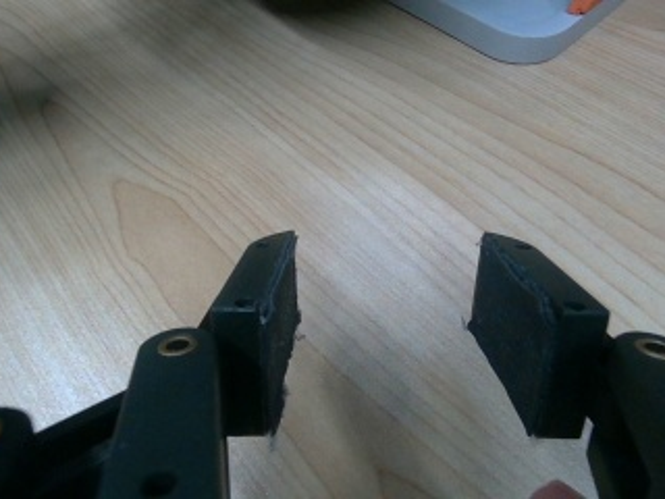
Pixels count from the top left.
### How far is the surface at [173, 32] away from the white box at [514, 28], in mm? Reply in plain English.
Measured in 3D, the distance from the surface at [173, 32] to the white box at [514, 28] is 148 millimetres.

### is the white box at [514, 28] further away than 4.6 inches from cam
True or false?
true

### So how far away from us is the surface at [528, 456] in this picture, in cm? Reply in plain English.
The distance from the camera to the surface at [528, 456] is 11.0 centimetres.

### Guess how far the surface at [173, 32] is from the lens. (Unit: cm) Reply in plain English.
In this image, the depth of the surface at [173, 32] is roughly 20.6 centimetres.

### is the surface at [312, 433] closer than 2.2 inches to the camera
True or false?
false

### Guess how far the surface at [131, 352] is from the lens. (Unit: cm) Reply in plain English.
From the lens, the surface at [131, 352] is about 12.8 centimetres away.

